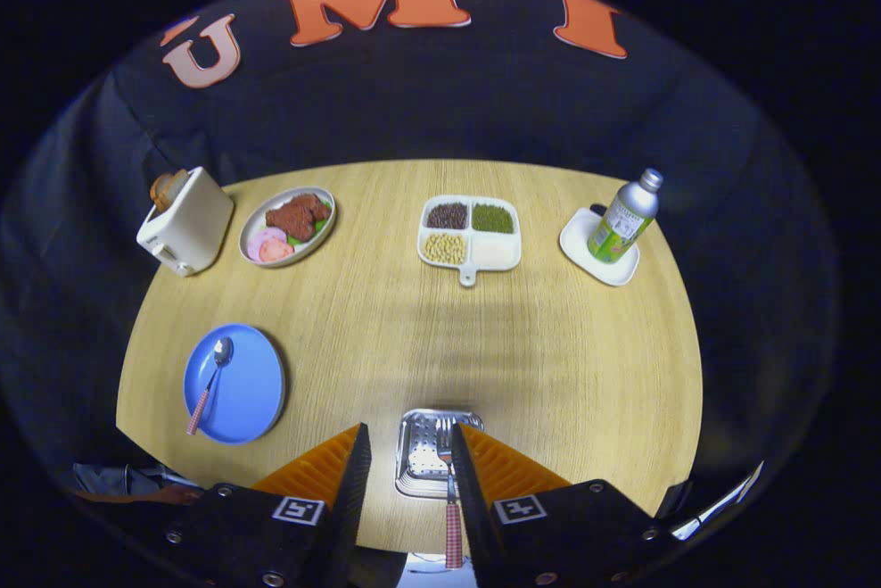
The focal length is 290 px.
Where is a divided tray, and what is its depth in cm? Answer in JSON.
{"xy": [469, 232], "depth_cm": 41.5}
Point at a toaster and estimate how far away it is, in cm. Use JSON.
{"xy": [185, 224], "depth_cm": 39.5}
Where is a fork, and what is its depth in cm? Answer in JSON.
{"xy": [448, 487], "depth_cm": 26.4}
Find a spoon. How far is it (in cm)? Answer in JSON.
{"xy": [209, 385], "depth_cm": 36.5}
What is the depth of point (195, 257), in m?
0.448
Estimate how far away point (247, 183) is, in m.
0.638
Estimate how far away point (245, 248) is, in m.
0.475
